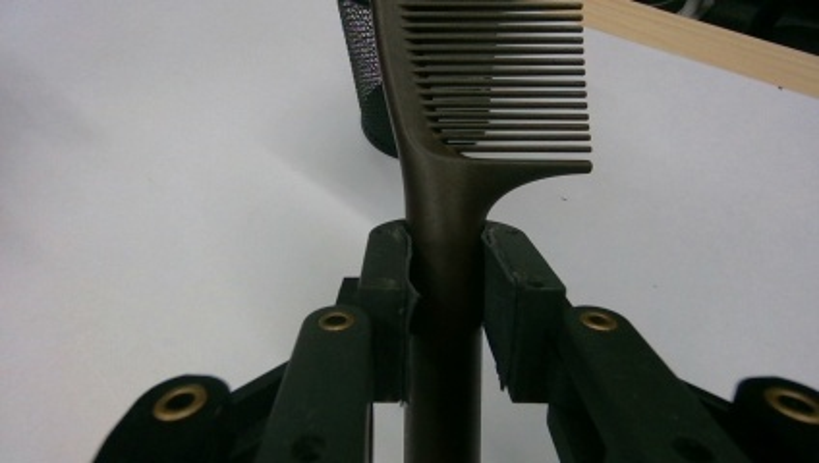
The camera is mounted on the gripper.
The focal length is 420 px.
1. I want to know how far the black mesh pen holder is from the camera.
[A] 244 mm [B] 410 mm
A
